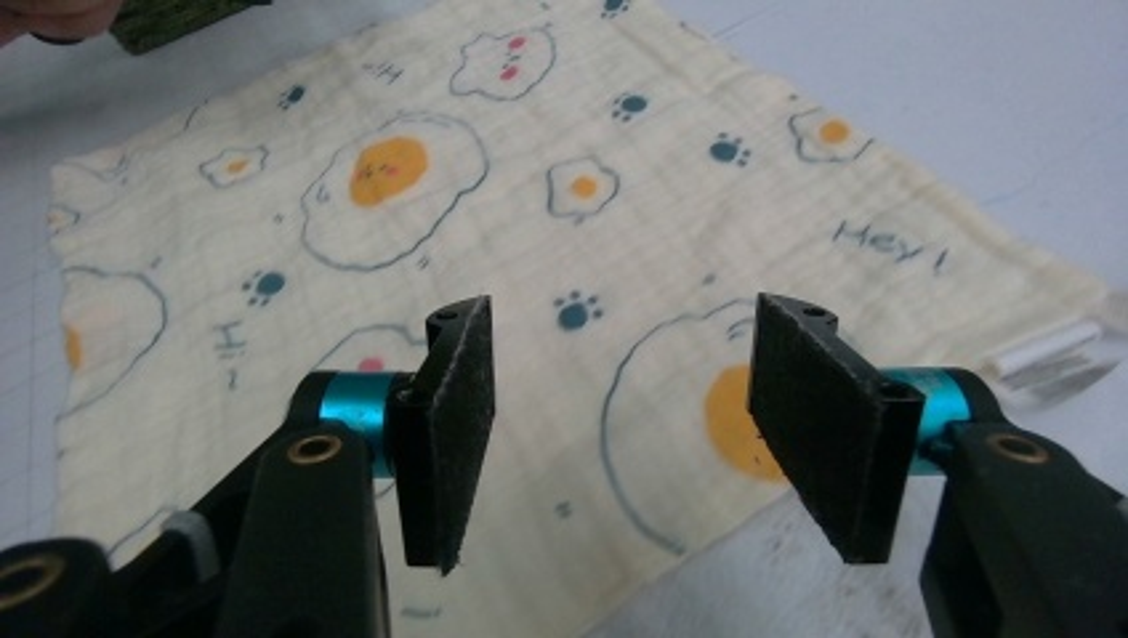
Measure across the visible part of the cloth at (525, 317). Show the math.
Physical size ~ 33.5 cm
Edges: (62, 317), (1073, 317)
Apparent size = 1073 - 62 = 1011 px
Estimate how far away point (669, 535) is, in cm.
13.9
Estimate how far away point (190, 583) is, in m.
0.06
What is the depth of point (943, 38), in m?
0.23
